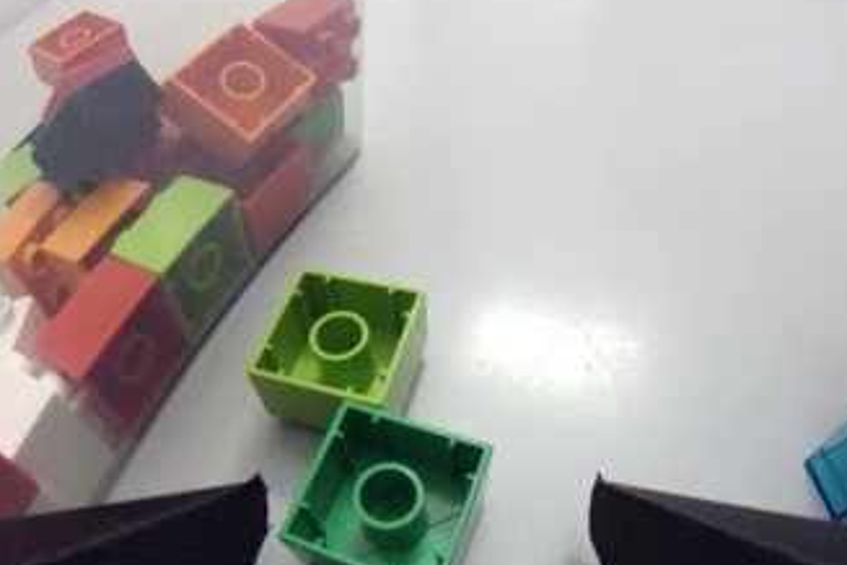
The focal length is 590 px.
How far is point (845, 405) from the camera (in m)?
0.135
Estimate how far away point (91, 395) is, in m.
0.118
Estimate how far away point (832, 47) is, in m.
0.276
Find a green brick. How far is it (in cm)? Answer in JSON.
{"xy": [338, 356], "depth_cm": 12.7}
